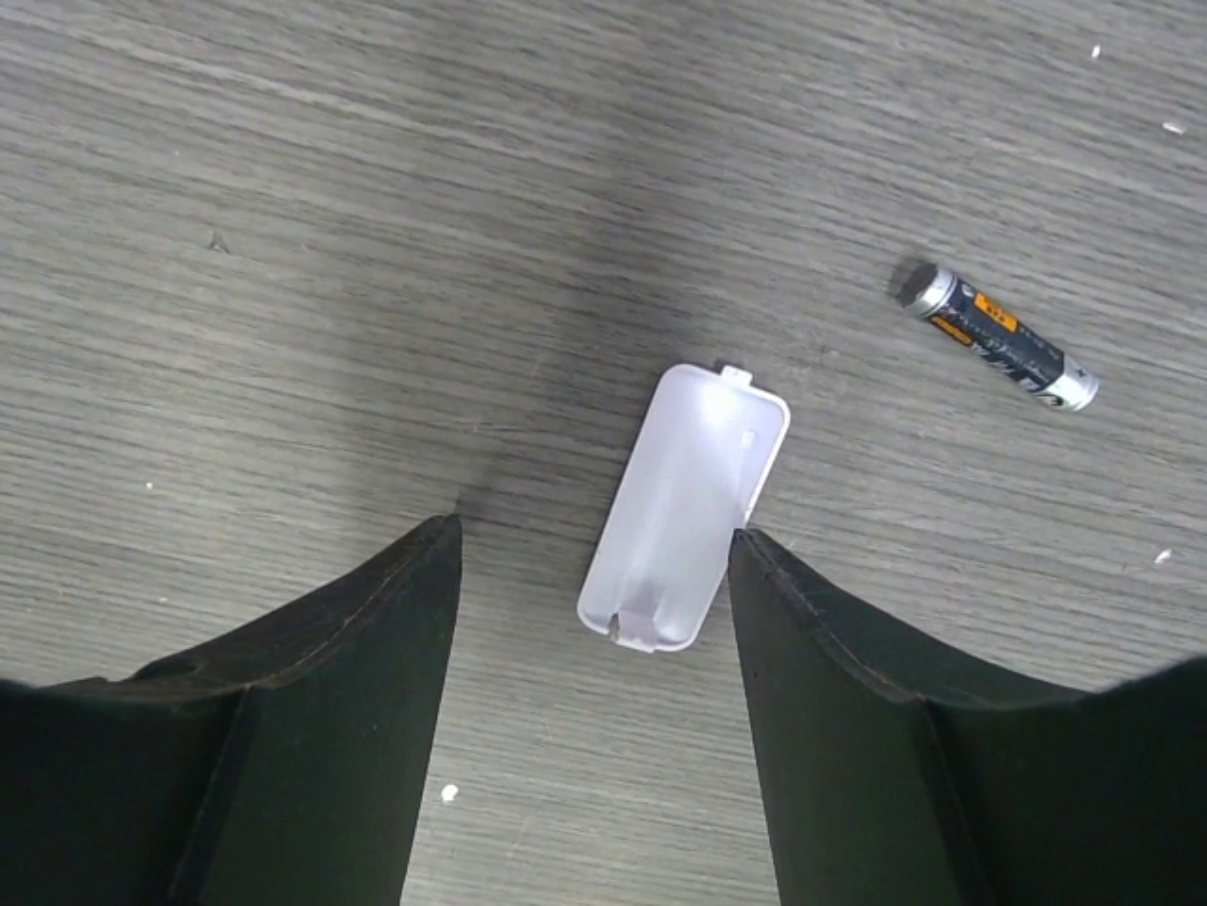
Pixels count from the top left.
The depth at the dark battery located at 994,338 is 13.8 cm.
From one end to the other, the dark battery located at 994,338 is roughly 4.5 cm.
